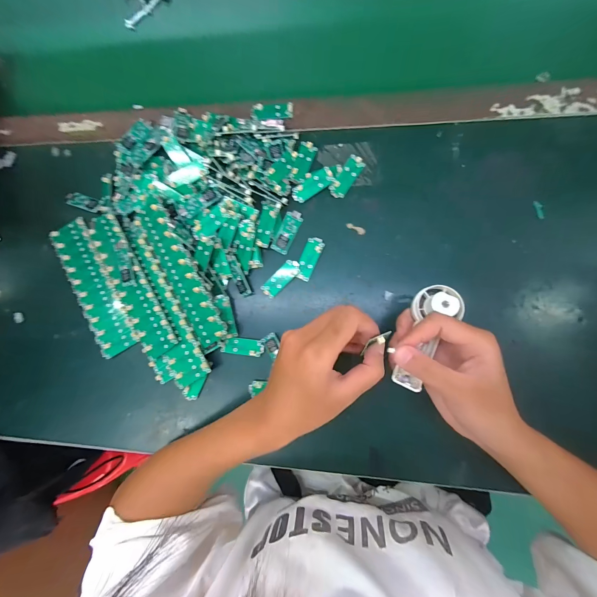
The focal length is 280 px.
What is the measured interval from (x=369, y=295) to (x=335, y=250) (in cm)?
6.5

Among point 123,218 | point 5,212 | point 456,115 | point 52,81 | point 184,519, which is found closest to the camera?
point 184,519

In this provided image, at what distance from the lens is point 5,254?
40.3 centimetres

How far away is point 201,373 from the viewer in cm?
32.8

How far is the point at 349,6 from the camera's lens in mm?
411

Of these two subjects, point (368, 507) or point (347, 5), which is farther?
point (347, 5)

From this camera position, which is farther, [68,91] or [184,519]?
[68,91]

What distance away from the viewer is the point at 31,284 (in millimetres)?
405

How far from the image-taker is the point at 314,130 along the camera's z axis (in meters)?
0.34

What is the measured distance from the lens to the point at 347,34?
0.43m

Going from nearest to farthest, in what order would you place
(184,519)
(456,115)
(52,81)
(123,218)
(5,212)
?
(184,519), (456,115), (123,218), (5,212), (52,81)

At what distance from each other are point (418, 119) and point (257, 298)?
0.28m

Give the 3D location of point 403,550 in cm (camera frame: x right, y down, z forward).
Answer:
(9.0, 21.8, 24.4)

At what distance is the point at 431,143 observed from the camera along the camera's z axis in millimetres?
322

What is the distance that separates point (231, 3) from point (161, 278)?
40.7 cm

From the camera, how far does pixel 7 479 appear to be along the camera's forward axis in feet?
1.51

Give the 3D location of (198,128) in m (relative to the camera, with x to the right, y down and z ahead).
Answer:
(-0.126, -0.214, 0.356)

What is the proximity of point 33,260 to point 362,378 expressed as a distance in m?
0.49

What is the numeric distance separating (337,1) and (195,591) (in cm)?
70.2

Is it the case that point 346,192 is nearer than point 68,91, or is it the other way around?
point 346,192

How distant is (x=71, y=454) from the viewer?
54.0 centimetres

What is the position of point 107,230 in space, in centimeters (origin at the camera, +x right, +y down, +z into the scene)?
(-23.7, -8.4, 35.2)

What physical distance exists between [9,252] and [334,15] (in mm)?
582
